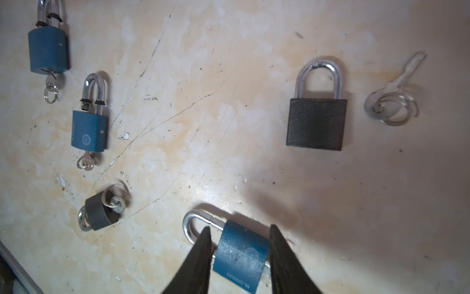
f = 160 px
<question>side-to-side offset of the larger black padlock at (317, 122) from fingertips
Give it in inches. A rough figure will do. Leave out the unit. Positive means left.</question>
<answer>-2</answer>
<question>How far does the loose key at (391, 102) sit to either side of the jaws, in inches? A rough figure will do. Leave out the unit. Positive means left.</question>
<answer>-4</answer>
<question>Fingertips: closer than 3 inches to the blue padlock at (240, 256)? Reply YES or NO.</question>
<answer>YES.</answer>
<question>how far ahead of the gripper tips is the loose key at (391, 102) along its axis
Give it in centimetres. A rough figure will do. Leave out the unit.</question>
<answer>3</answer>
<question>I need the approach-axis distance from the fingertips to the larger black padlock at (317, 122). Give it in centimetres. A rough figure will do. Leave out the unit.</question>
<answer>3</answer>
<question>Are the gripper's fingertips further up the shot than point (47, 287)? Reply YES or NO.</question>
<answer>YES.</answer>
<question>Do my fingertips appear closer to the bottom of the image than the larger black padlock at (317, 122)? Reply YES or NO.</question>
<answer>YES.</answer>
